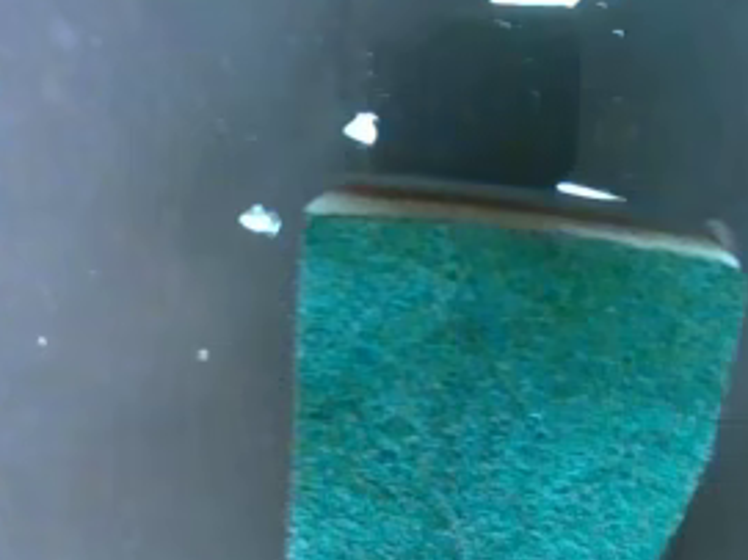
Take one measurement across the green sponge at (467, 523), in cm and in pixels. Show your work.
Physical size ≈ 4.9 cm
Edge pixels: (293, 503), (663, 547)
Apparent size = sqrt((663 - 293)^2 + (547 - 503)^2) = 373 px
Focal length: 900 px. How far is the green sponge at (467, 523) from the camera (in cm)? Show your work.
Depth = focal length * physical size / apparent size = 900 * 4.9 / 373 = 11.8 cm
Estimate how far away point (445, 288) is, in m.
0.110
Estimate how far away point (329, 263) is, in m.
0.110
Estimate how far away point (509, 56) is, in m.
0.128
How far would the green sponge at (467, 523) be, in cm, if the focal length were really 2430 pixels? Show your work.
Depth = focal length * physical size / apparent size = 2430 * 4.9 / 373 = 31.9 cm
